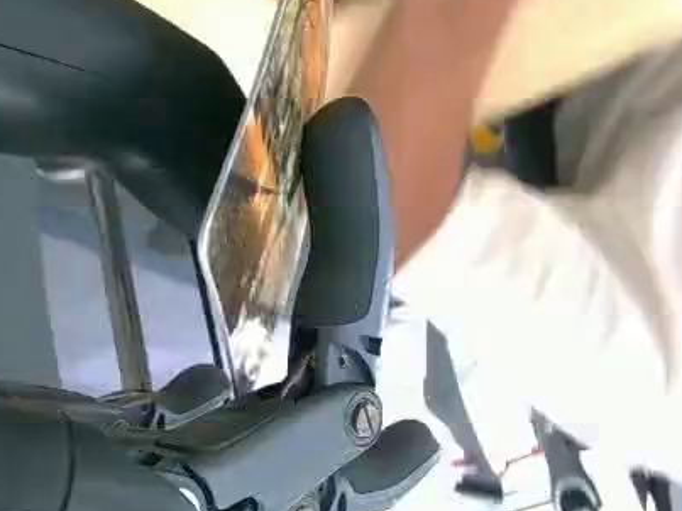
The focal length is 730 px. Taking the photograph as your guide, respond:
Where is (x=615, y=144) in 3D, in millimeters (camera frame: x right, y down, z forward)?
(268, -109, 742)

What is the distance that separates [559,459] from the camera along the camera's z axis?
194.5cm

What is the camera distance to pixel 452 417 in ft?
13.063

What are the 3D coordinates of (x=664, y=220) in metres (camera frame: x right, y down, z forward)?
(0.296, -0.032, 0.696)

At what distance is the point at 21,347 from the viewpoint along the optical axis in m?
1.203

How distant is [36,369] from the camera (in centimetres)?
121.3

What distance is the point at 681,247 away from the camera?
69.6 centimetres

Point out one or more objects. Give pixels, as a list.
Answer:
- card (268, 178)

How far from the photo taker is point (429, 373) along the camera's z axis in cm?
409.7

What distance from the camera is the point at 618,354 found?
66.4cm

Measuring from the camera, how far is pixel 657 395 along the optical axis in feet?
2.225
